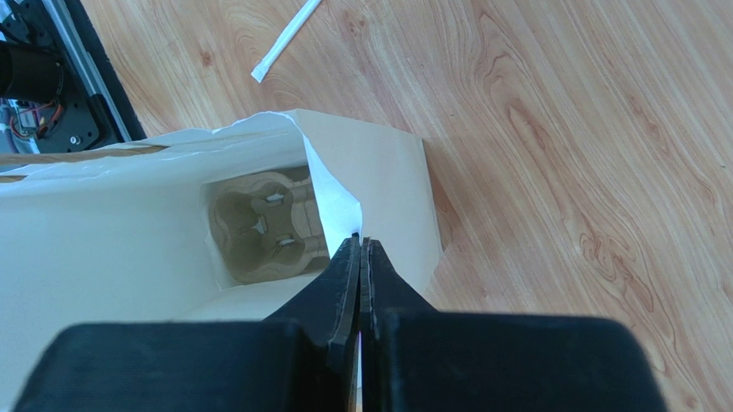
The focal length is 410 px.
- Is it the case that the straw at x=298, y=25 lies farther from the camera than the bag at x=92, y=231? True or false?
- True
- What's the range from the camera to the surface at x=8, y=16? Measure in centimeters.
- It's roughly 49.9 centimeters from the lens.
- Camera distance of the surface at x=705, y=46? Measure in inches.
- It's roughly 12.3 inches from the lens.
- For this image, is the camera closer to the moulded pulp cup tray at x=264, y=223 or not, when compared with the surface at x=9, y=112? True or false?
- True
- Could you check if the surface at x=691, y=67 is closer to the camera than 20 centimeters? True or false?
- False
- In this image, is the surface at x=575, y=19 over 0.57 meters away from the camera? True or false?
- False
